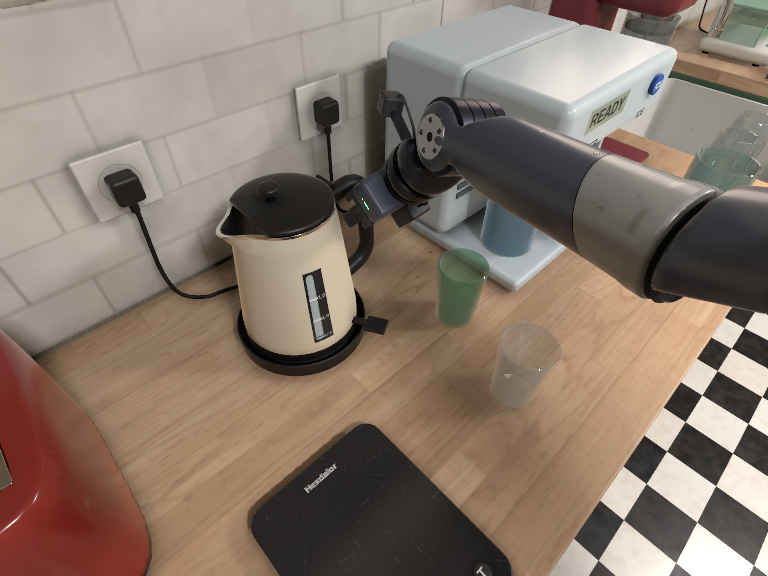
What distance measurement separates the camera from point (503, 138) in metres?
0.349

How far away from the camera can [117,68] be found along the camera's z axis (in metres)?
0.494

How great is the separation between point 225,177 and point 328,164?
19.5cm

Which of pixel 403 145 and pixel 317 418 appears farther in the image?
pixel 317 418

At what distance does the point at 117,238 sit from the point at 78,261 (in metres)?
0.053

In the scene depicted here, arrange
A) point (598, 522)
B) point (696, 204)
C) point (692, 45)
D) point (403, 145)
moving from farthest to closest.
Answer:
point (692, 45), point (598, 522), point (403, 145), point (696, 204)

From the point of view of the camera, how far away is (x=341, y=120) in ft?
2.449

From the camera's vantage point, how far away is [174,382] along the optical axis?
1.929ft

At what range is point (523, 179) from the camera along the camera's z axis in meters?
0.329

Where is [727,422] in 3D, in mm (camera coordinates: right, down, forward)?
(1186, 464, 1553)

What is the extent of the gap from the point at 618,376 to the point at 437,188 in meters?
0.367

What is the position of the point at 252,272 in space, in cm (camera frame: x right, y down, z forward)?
(-14.7, -1.7, 50.3)

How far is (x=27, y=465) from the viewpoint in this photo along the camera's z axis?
321 millimetres

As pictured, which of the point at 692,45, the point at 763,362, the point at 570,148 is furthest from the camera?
the point at 763,362

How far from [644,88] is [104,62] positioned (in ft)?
2.174

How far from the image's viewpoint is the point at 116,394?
0.575 metres

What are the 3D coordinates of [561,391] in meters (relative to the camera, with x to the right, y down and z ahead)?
(0.232, 0.135, 0.587)

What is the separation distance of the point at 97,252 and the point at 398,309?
0.415 metres

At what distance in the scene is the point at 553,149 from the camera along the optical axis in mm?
319

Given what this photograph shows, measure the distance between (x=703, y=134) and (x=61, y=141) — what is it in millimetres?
1734

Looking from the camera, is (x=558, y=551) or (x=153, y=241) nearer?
(x=558, y=551)

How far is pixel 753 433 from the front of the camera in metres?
1.526

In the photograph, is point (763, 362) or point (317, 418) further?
point (763, 362)
